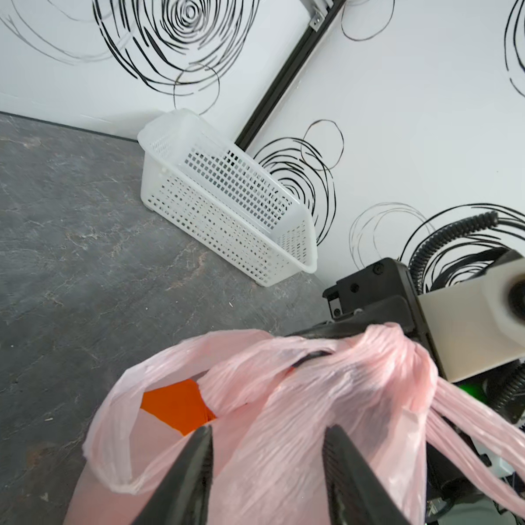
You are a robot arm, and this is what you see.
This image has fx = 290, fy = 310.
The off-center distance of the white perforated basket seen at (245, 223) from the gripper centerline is 0.03 m left.
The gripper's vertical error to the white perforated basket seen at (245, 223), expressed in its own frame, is 0.07 m down.
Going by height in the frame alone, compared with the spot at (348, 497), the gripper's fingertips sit higher.
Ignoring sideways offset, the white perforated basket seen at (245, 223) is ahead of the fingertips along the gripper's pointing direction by 0.38 m.
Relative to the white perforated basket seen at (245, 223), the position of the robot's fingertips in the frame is lower.
